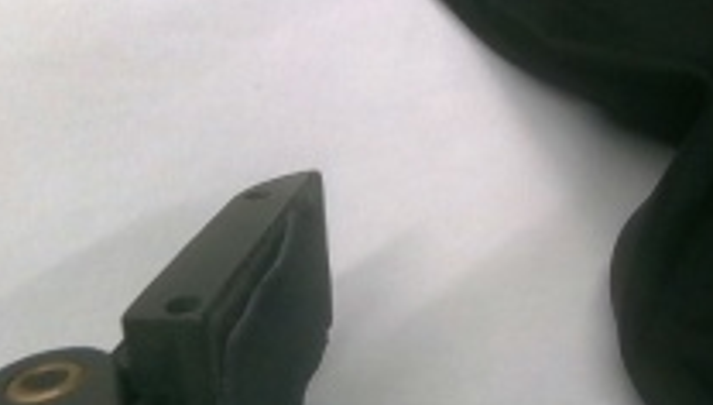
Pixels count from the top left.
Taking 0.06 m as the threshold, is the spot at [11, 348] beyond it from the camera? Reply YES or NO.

YES

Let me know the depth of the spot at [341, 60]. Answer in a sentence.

The spot at [341, 60] appears at a camera distance of 0.14 m.

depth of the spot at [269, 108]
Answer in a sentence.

The distance between the lens and the spot at [269, 108] is 0.14 m.

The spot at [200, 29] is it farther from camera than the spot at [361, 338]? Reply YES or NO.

YES

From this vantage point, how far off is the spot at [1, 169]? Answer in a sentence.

The range from the camera to the spot at [1, 169] is 0.13 m.

